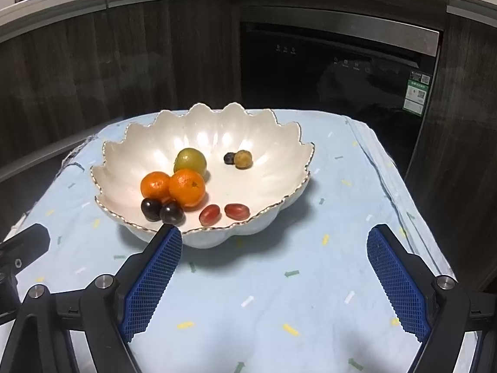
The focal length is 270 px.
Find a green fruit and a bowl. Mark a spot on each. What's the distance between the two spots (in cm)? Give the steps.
Green fruit: at (189, 158), depth: about 33.4 cm
Bowl: at (276, 180), depth: about 35.5 cm
Gap in the image plane: about 11.6 cm
Depth gap = 35.5 - 33.4 = 2.1 cm
Straight-line distance = sqrt(gap in the image plane^2 + depth gap^2) = sqrt(11.6^2 + 2.1^2) = 11.8 cm
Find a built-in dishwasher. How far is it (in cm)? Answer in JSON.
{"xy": [368, 70], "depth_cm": 51.8}
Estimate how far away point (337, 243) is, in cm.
27.8
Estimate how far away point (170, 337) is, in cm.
17.8
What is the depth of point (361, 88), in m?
0.549
